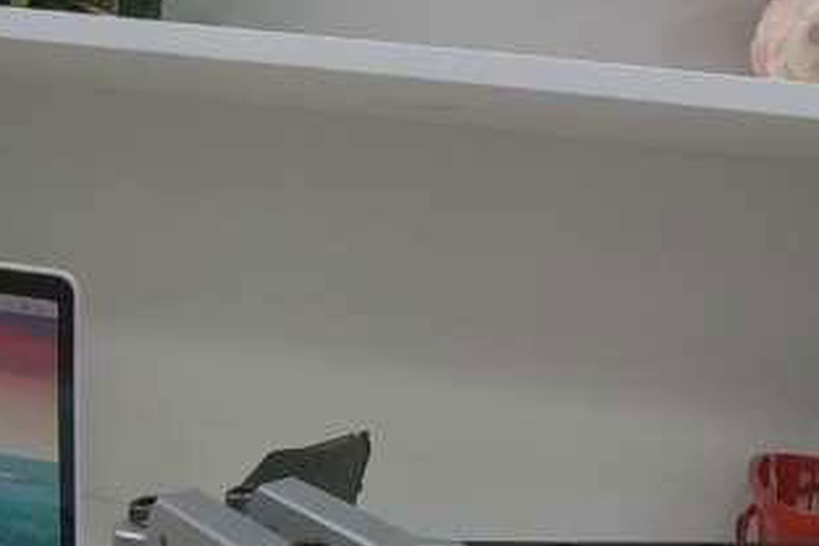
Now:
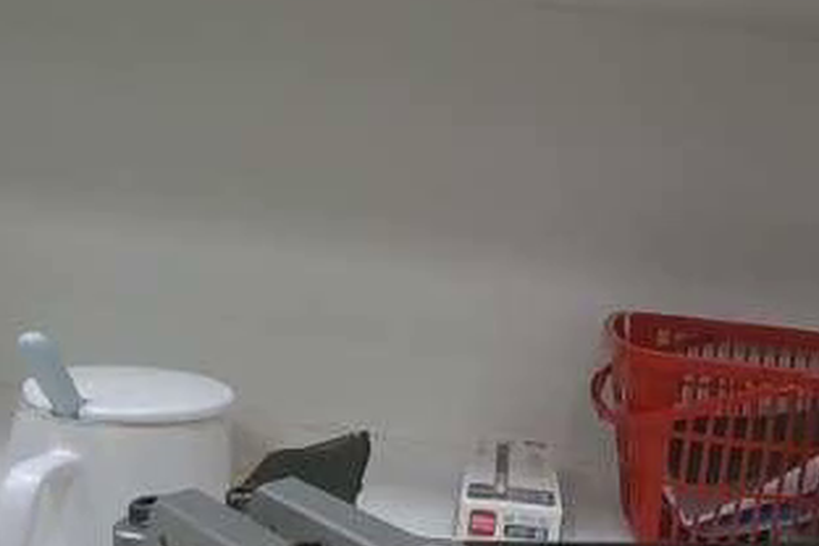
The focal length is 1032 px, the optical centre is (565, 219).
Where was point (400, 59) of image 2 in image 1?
[546, 205]
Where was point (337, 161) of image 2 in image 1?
[486, 302]
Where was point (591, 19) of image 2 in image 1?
[730, 166]
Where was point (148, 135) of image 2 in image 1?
[311, 276]
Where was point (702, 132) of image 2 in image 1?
out of view
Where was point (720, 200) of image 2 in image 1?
out of view
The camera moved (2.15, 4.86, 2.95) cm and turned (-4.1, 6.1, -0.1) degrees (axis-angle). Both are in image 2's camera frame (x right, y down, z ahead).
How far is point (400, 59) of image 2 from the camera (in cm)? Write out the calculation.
Match in image 1: (546, 205)
Lens distortion: small
Corrected for the turn = (546, 205) rotated by (4.1, -6.1, 0.1) degrees = (435, 130)
Disparity in y = 130 - 59 = 71 px
Pixels from centre = 130 - 219 = -89 px
Depth = (focal length * move down - pixels from centre * move ahead) / disparity = (1032 * 4.86 - (-89) * 2.95) / 71 = (5015.52 - (-262.55)) / 71 = 5278.07 / 71 = 74.3 cm
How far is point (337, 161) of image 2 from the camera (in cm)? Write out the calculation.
Match in image 1: (486, 302)
Lens distortion: small
Corrected for the turn = (486, 302) rotated by (4.1, -6.1, 0.1) degrees = (374, 228)
Disparity in y = 228 - 161 = 67 px
Pixels from centre = 228 - 219 = 9 px
Depth = (focal length * move down - pixels from centre * move ahead) / disparity = (1032 * 4.86 - 9 * 2.95) / 67 = (5015.52 - 26.55) / 67 = 4988.97 / 67 = 74.5 cm
